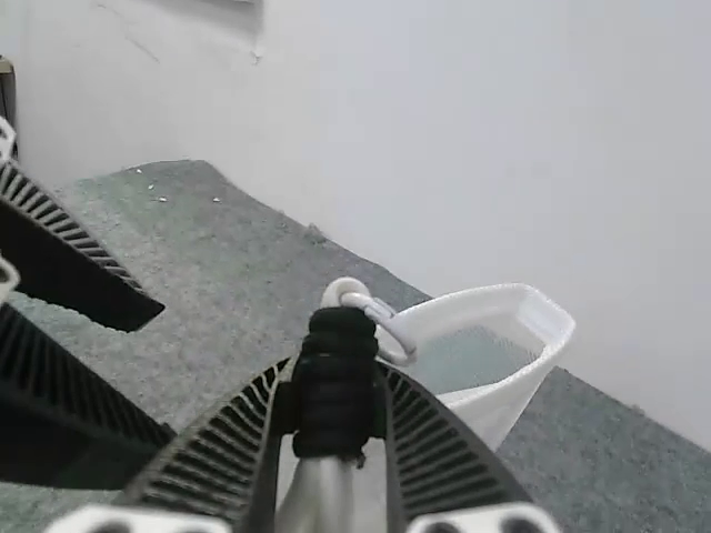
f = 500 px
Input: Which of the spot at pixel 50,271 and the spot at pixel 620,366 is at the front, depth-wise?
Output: the spot at pixel 50,271
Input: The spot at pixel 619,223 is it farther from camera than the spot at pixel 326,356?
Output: yes
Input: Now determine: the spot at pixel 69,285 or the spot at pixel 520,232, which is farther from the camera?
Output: the spot at pixel 520,232
